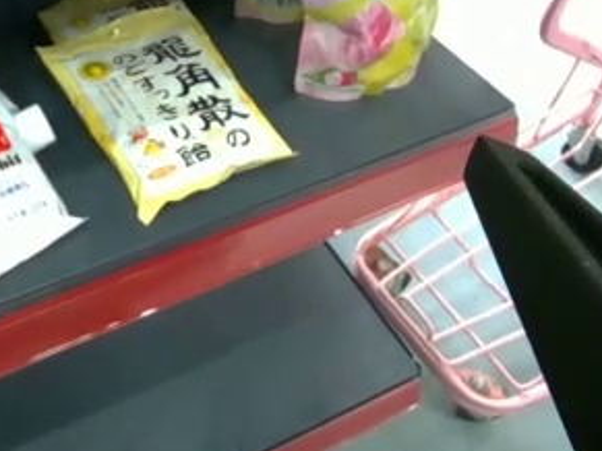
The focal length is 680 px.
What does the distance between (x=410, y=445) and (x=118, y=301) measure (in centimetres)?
60.7

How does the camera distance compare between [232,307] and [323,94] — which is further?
[232,307]

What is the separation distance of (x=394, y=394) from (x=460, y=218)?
474 mm

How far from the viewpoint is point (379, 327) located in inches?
35.78

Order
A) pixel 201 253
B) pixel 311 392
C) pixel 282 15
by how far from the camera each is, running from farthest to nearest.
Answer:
1. pixel 311 392
2. pixel 282 15
3. pixel 201 253

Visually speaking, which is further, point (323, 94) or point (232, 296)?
point (232, 296)

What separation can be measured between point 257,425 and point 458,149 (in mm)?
403

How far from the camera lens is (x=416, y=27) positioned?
1.847ft

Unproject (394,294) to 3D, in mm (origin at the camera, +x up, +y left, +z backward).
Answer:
(-91, -117, -939)

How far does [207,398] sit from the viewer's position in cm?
80.5

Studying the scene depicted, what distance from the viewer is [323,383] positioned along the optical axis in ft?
2.786

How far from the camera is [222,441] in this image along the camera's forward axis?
2.555ft

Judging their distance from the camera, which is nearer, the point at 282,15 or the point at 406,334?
the point at 282,15

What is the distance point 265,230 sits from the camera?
1.644 feet

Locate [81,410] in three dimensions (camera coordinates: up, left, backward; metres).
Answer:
(-0.216, 0.252, -0.761)

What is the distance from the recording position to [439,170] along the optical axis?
0.582 m

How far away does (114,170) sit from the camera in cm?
48.4

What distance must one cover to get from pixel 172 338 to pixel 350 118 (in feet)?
1.337

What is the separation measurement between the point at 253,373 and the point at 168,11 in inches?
17.78

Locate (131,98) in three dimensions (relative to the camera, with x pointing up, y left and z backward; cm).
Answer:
(9.6, 12.8, -49.8)

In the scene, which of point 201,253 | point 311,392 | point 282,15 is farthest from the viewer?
point 311,392

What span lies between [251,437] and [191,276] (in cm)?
37.2

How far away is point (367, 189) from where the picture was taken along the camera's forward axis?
542 mm
